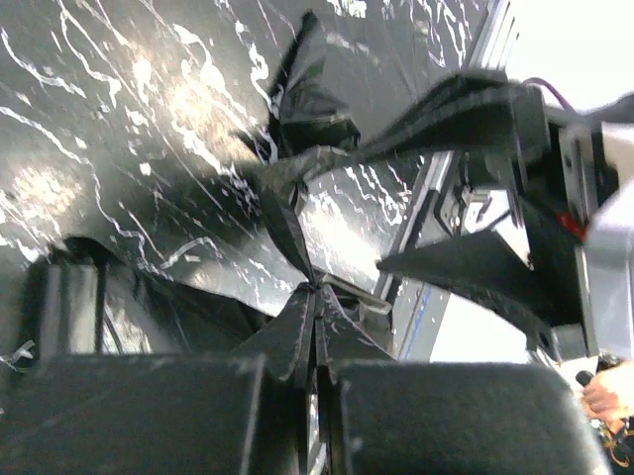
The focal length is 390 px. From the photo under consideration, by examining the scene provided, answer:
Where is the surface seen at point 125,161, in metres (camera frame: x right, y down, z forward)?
(-0.114, -0.047, 0.227)

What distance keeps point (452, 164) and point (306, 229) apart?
10.69 inches

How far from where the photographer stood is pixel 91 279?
0.680 feet

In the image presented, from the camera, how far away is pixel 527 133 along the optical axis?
0.453 feet

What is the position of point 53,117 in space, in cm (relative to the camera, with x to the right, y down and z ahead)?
(-13.9, -6.5, 20.0)

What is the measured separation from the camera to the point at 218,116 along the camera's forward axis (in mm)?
267

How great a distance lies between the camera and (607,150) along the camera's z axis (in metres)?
0.132

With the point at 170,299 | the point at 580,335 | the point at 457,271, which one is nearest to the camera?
the point at 580,335

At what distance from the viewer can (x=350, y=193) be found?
374 millimetres

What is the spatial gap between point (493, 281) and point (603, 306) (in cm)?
5.3

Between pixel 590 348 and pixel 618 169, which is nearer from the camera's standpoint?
pixel 618 169

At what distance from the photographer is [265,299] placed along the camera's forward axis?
30.9cm

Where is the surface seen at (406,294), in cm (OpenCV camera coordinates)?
(10.4, 6.3, 45.7)

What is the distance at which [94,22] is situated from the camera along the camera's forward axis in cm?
21.0

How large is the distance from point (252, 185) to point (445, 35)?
1.173 ft

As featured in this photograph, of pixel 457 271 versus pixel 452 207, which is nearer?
pixel 457 271

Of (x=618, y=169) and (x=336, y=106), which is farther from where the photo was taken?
(x=336, y=106)

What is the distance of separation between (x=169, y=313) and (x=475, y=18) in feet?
1.850

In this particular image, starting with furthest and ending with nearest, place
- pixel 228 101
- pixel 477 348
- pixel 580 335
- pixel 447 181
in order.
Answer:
pixel 477 348 → pixel 447 181 → pixel 228 101 → pixel 580 335

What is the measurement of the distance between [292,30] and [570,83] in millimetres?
641

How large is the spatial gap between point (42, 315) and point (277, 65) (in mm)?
232

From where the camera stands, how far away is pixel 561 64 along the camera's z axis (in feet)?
2.260

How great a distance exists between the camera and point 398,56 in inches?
16.32
